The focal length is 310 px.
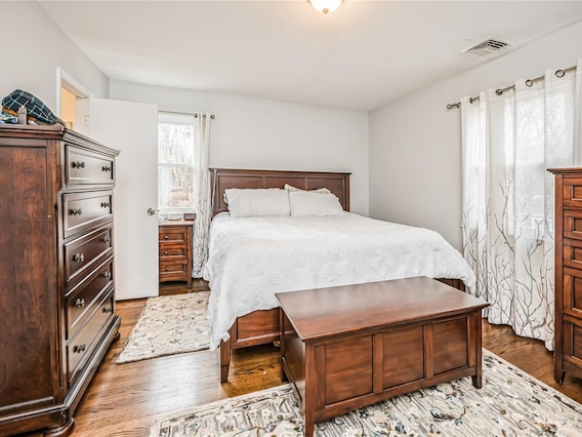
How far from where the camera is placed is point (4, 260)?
52.9 inches

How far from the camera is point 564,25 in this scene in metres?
2.20

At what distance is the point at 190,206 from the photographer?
4.19 meters

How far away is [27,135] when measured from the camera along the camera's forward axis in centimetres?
133

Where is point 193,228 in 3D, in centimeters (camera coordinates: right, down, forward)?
(-122, 12, 393)

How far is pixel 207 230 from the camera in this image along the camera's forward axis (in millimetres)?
3980

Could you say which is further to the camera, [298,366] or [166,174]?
[166,174]

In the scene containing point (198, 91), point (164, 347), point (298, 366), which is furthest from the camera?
point (198, 91)

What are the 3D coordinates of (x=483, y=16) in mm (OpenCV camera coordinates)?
(1372, -1435, 2133)

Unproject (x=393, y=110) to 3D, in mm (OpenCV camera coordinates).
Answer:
(1442, -1507, 4228)

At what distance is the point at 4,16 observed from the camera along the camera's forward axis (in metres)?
1.88

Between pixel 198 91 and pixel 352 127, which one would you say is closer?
pixel 198 91

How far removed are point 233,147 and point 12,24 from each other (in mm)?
2464

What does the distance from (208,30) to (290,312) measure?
2.25 m

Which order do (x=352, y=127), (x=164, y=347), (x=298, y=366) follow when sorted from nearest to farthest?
1. (x=298, y=366)
2. (x=164, y=347)
3. (x=352, y=127)

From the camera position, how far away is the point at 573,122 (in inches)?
84.0

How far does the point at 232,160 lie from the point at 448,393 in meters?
3.53

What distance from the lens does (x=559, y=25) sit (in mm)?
2201

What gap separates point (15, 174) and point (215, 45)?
198 centimetres

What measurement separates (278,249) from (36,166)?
127 centimetres

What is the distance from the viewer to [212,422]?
5.12 feet

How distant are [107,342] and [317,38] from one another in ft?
9.03
